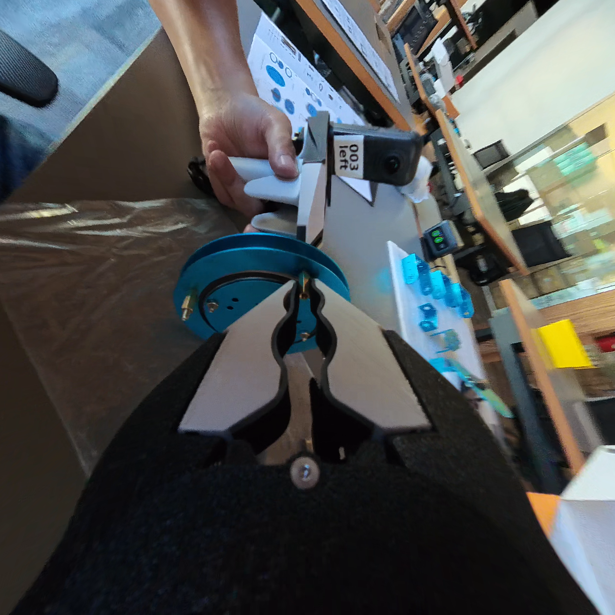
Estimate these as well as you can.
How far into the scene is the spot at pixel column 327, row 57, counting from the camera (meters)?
It's roughly 0.904 meters from the lens.
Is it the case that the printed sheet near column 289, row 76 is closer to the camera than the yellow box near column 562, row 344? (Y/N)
Y.
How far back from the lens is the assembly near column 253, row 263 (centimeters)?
The depth is 14.4 centimeters.
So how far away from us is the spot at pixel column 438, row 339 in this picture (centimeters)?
I'd say 48.1 centimeters.
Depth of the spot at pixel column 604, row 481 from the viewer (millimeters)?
It's about 379 millimeters away.
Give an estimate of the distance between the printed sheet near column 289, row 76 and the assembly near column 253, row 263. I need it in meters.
It comes to 0.519 meters.
